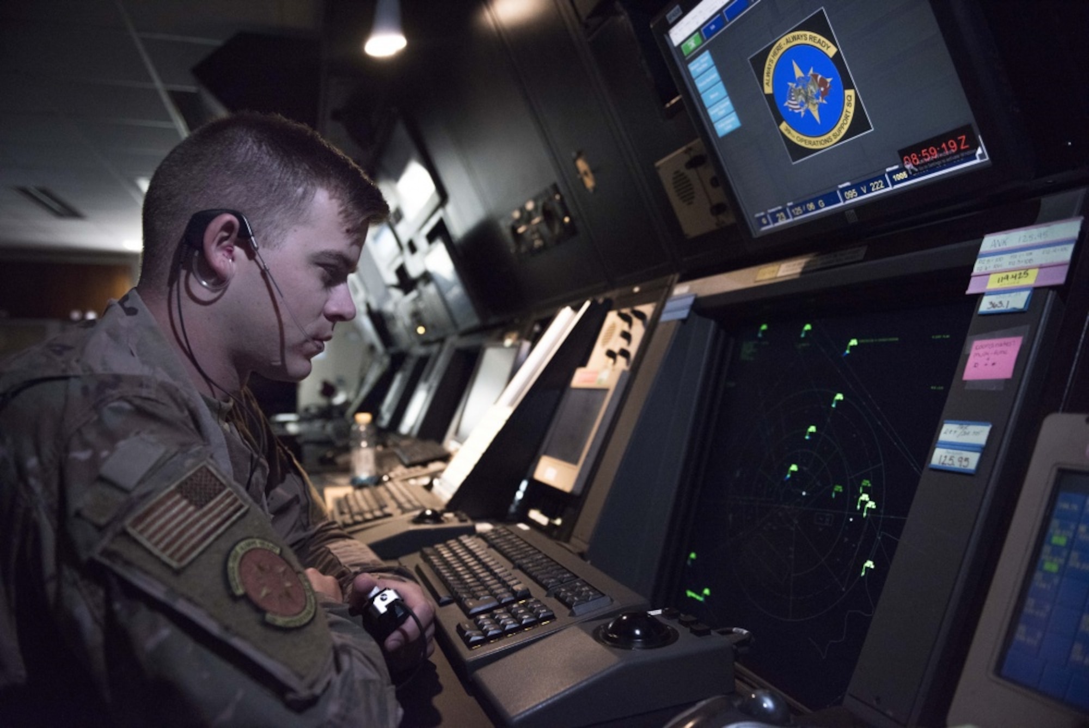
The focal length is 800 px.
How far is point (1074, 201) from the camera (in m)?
0.671
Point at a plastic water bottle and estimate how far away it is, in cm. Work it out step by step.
Position in the image: (362, 449)
Edges: (362, 412), (362, 483)
Apparent size = 483 - 412 = 71 px
Real size: about 19.0 cm
Distance from the camera = focal length * real size / apparent size = 800 * 19.0 / 71 = 214.1 cm
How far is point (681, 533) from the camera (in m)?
0.981
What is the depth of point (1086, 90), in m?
0.677
